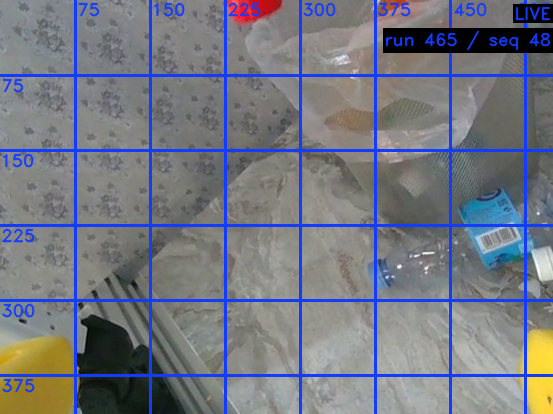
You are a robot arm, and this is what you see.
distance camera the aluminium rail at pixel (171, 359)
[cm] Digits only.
61.8
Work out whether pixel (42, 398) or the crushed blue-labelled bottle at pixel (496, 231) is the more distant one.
crushed blue-labelled bottle at pixel (496, 231)
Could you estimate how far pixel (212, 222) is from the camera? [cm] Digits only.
77.1
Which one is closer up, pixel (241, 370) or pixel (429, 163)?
pixel (429, 163)
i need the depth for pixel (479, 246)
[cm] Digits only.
42.4
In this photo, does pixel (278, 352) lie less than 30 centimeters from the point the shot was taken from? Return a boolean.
False
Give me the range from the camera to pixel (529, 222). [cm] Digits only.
41.0
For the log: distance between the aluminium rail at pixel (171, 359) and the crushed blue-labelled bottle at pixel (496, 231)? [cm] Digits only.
44.0
